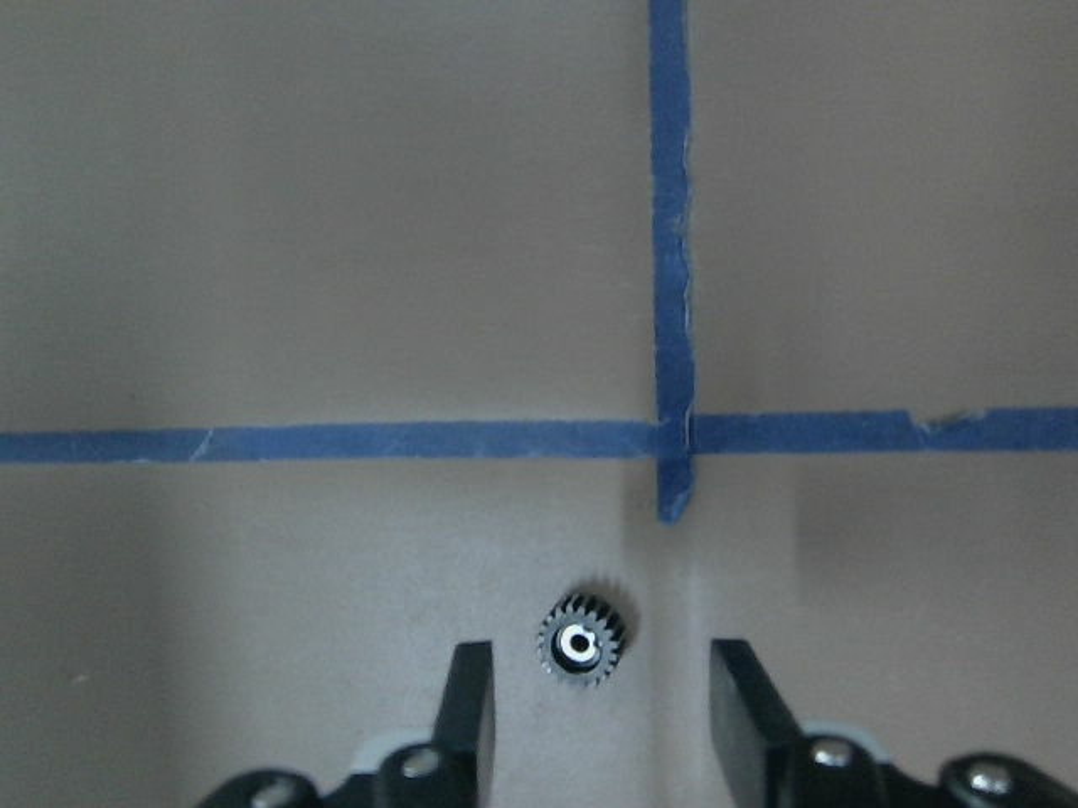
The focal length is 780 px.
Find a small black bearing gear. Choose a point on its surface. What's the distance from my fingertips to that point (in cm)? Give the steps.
Where the fingertips would meet: at (600, 686), depth ≈ 16.0 cm
Small black bearing gear: at (581, 635), depth ≈ 20.6 cm
Ahead = object depth − fingertip depth = 20.6 − 16.0 = 4.6 cm
Right of the fingertips ≈ -0.1 cm
Down from the fingertips ≈ 0.3 cm
Straight-line distance = √(ahead² + right² + down²) = √(4.6² + (-0.1)² + 0.3²) = 4.6 cm
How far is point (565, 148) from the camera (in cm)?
20.2
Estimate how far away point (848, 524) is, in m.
0.190
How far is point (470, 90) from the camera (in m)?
0.207
